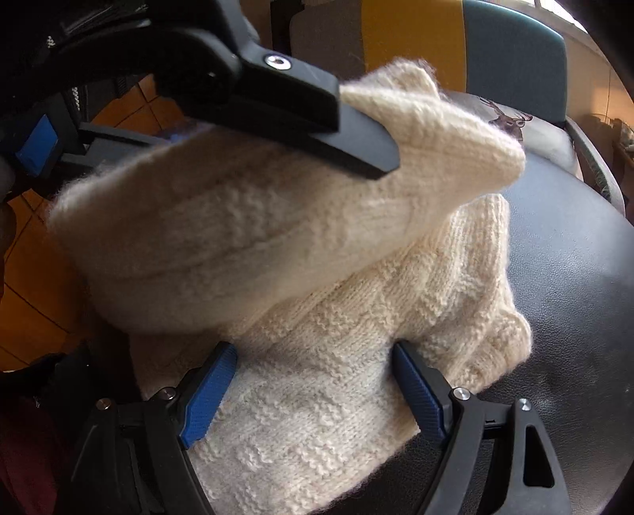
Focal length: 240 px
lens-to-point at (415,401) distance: 8 cm
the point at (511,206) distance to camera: 19 cm
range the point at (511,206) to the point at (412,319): 22 cm
